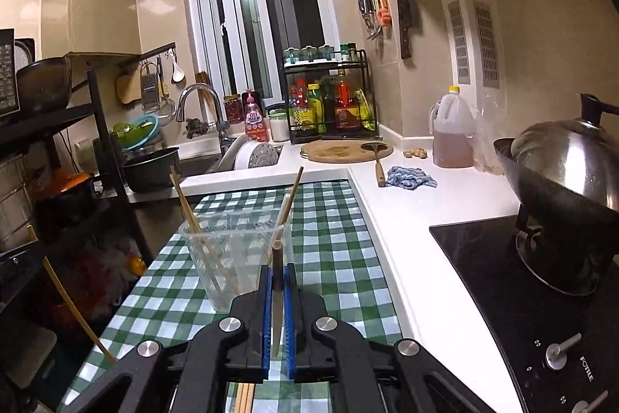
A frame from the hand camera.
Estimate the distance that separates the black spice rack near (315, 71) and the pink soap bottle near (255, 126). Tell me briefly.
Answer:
roughly 0.401 meters
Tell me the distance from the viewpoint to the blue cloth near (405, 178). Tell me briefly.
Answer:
0.601 meters from the camera.
